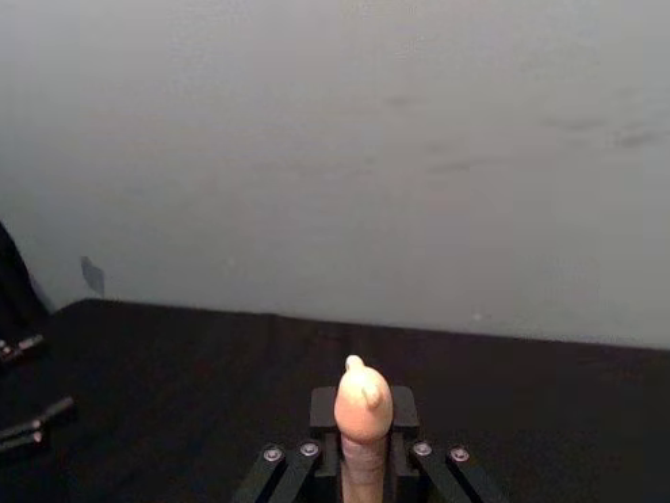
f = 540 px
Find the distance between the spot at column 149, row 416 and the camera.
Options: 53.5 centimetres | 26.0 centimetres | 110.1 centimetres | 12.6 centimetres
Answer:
53.5 centimetres
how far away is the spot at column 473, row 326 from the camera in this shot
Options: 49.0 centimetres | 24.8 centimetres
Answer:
49.0 centimetres
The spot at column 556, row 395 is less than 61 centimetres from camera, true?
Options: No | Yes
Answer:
Yes
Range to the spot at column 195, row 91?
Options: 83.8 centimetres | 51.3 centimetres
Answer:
51.3 centimetres
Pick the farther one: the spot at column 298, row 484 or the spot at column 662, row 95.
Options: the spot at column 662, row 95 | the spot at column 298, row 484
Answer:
the spot at column 662, row 95
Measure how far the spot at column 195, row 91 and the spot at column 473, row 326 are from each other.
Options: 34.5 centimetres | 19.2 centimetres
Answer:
34.5 centimetres
